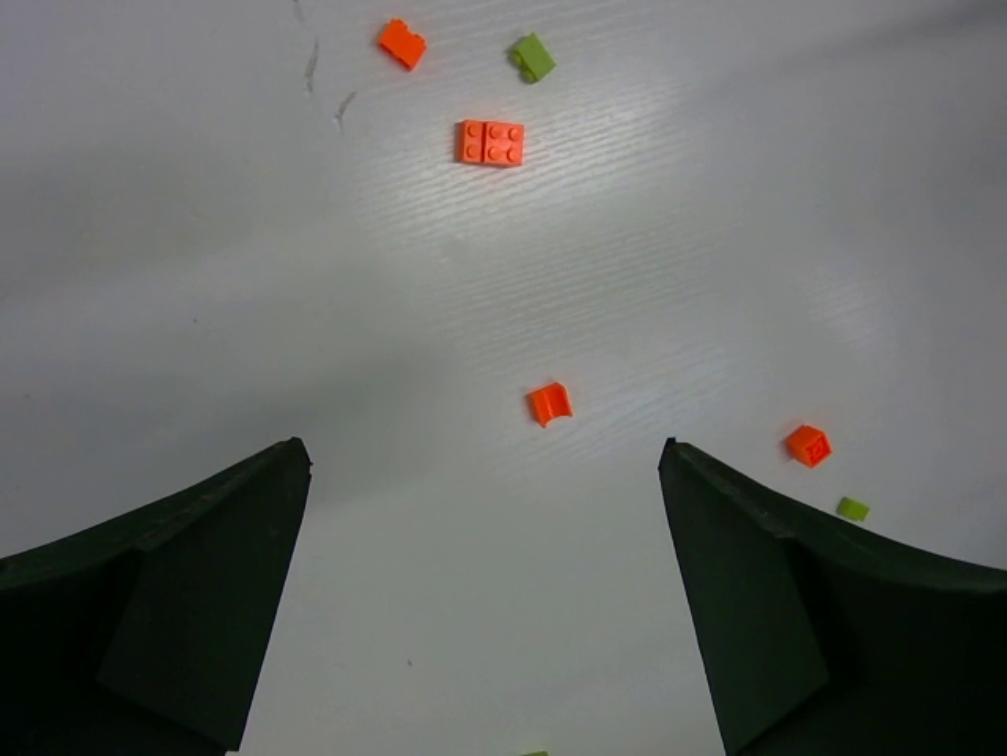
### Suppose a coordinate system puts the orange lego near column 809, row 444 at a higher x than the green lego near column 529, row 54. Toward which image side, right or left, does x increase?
right

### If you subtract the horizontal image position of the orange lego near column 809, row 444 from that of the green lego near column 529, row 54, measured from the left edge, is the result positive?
no

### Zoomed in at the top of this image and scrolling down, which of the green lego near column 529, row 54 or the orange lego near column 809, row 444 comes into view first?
the green lego

